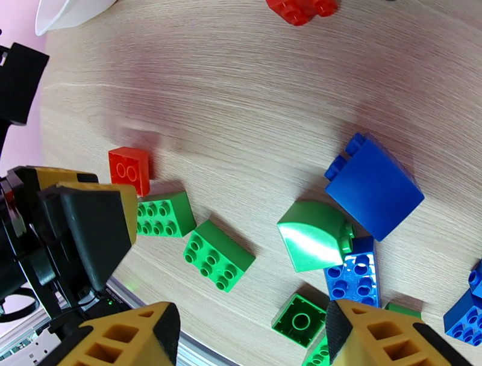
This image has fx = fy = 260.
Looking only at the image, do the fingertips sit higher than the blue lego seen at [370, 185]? No.
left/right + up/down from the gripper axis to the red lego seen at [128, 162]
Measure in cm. 10.2cm left, 1.7cm up.
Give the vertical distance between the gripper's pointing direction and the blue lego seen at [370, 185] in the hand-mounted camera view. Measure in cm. 4.0cm up.
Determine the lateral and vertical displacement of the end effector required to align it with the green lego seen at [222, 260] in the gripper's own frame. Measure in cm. 2.1cm left, 4.1cm down.
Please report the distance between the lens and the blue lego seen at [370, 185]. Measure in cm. 10.2cm.
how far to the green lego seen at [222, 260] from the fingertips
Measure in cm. 8.9cm.
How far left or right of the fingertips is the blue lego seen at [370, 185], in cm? 5.1cm right.
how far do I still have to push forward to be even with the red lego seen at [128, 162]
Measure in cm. 12.3cm.
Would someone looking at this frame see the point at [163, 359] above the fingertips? No.
